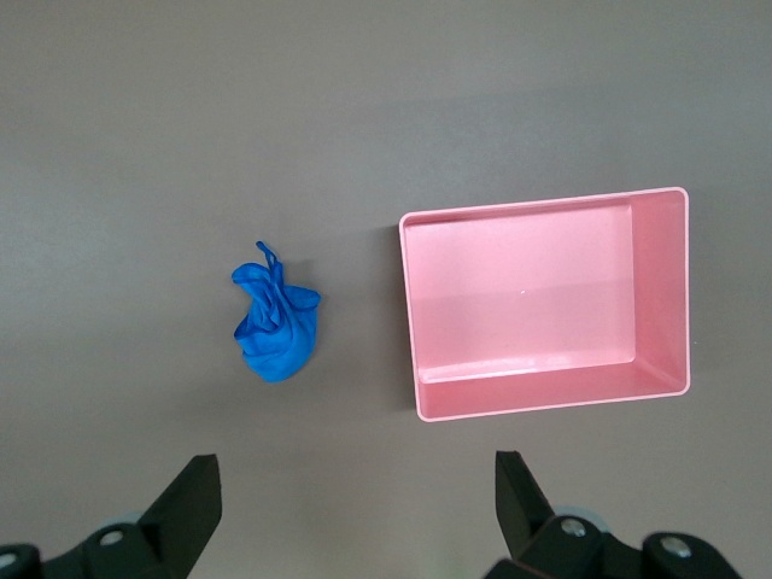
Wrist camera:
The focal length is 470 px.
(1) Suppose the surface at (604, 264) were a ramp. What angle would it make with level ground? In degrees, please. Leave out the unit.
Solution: 0
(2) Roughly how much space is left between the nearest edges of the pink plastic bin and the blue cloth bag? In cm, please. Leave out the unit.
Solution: 11.2
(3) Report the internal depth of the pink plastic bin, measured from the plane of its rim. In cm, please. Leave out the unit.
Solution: 8.1
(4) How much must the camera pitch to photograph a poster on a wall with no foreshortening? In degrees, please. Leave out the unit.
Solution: 82
